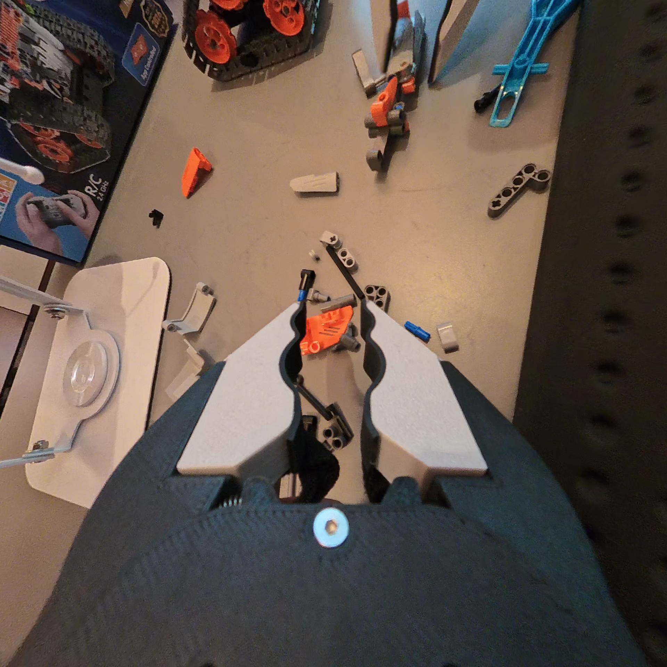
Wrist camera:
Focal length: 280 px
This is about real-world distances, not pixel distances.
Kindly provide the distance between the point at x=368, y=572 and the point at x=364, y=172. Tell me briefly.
That's roughly 221 millimetres.
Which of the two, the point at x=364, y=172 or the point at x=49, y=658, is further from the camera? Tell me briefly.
The point at x=364, y=172 lies farther out.
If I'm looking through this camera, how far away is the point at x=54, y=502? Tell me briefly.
It's roughly 263 millimetres from the lens.
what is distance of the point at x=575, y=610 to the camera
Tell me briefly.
Approximately 43 millimetres.
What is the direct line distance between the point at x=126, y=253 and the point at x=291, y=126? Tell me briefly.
Roughly 211 millimetres.
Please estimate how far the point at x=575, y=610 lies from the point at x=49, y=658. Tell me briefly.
About 77 millimetres apart.
